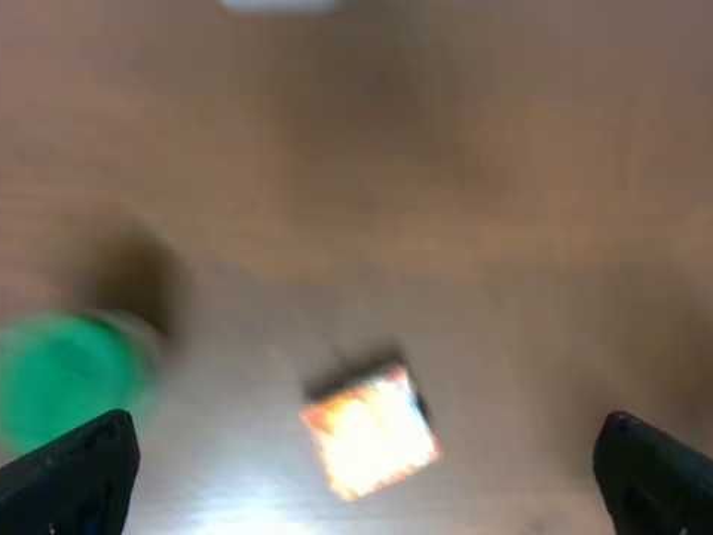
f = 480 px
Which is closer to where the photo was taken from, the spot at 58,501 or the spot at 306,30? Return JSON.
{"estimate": "spot at 58,501"}
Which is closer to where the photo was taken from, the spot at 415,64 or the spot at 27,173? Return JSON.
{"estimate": "spot at 27,173"}
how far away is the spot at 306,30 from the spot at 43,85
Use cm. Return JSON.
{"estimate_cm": 18.3}
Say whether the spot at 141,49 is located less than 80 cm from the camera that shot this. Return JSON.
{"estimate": true}
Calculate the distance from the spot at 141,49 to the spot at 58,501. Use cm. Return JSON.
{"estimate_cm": 33.6}
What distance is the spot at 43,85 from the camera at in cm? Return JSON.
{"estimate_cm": 32.3}
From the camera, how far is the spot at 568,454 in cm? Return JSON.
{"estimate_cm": 34.7}
